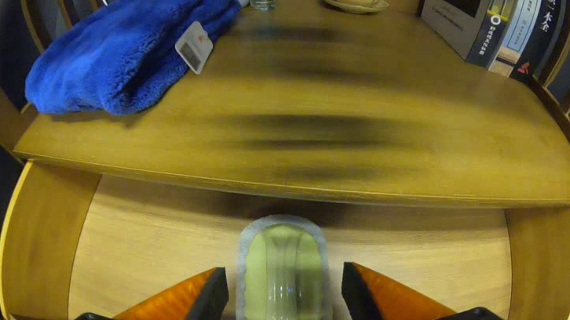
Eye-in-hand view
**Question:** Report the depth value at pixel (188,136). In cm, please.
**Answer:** 15.5 centimetres.

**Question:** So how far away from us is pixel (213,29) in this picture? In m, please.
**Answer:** 0.201 metres.

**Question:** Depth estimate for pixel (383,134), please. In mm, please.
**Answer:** 150 millimetres.

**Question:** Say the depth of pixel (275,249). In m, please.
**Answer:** 0.191 metres.

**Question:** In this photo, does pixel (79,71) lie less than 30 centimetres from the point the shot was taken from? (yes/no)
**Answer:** Yes.

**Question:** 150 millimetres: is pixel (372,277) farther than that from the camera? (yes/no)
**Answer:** No.

